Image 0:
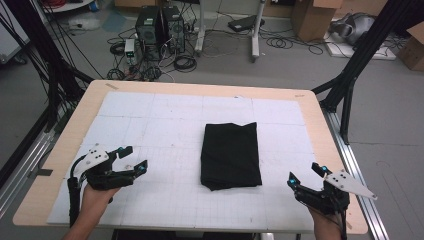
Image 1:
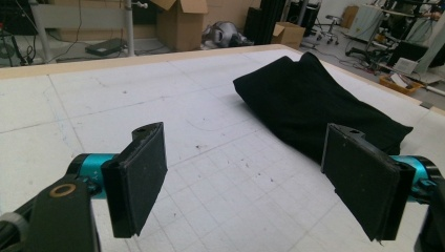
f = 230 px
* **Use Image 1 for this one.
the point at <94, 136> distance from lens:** 24.6 centimeters.
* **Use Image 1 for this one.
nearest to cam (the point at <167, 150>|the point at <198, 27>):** The point at <167, 150>.
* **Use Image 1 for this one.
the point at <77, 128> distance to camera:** 25.2 centimeters.
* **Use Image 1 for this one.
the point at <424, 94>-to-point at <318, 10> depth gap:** 97.1 centimeters.
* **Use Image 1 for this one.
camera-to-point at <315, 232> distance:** 19.3 centimeters.
